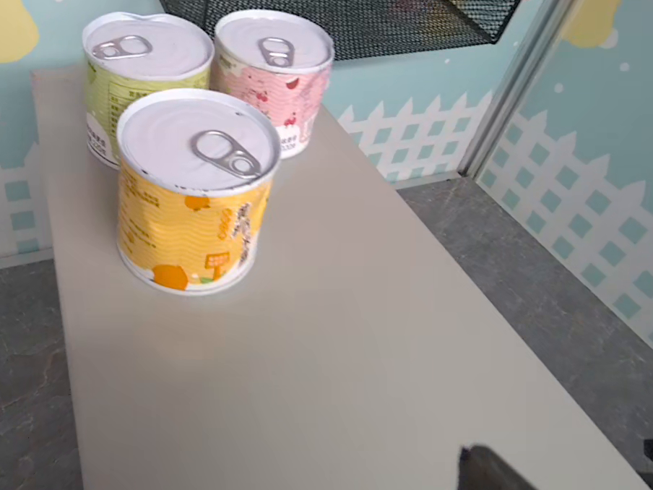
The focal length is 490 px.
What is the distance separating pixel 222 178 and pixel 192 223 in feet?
0.073

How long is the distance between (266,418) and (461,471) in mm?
110

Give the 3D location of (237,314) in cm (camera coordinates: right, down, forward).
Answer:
(-4.3, 3.0, 22.9)

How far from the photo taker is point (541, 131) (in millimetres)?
949

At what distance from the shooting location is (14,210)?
0.580 metres

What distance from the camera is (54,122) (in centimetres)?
28.0

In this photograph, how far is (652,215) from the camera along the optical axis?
844 millimetres

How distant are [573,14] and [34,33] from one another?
2.670ft

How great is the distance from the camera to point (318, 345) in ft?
0.761

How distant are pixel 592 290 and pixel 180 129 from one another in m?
0.828

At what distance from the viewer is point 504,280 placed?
2.793 feet

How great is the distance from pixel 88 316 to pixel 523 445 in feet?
0.621

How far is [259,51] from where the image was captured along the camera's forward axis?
28.0 cm

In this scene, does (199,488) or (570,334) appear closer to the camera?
(199,488)

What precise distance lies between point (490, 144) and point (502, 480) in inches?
38.93

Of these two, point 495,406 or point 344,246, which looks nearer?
point 495,406

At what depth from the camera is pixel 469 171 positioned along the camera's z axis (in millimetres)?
1060

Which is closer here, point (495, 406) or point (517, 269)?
point (495, 406)

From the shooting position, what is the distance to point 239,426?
195 mm

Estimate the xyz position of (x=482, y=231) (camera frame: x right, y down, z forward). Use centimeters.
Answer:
(25.4, -2.7, 92.3)

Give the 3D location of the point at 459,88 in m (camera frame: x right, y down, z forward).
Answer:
(0.219, -0.258, 0.902)

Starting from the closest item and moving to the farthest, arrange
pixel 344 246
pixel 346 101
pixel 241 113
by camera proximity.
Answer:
pixel 241 113, pixel 344 246, pixel 346 101

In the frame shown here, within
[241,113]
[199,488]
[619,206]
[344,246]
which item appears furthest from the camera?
[619,206]
